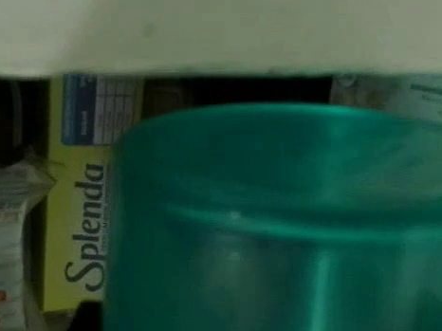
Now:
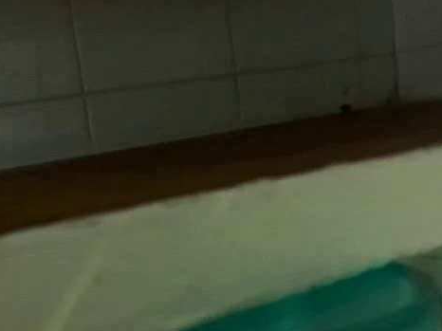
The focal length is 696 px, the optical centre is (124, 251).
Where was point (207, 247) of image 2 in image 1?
out of view
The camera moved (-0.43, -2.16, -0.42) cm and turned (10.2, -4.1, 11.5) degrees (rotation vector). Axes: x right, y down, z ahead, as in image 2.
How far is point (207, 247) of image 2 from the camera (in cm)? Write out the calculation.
Same point in image 1: out of view, so can't triangulate
Depth by eye: about 11.7 cm
